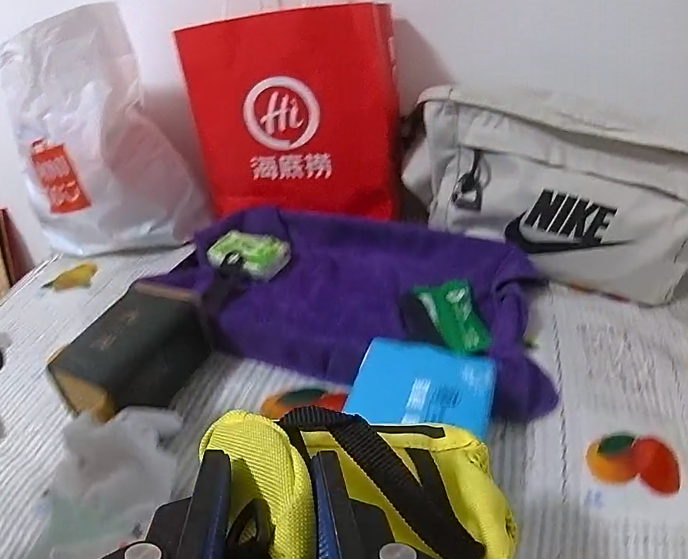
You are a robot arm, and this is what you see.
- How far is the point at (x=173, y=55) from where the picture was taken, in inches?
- The camera is 23.6 inches from the point at (x=173, y=55).
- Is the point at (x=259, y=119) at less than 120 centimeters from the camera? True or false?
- true
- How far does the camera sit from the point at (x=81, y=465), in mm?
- Its depth is about 283 millimeters.
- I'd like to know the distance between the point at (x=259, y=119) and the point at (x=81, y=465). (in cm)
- Around 40.3 centimeters.
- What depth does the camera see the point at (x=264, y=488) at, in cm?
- Approximately 10.3 centimeters.
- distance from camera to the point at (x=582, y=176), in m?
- 0.426 meters or so.
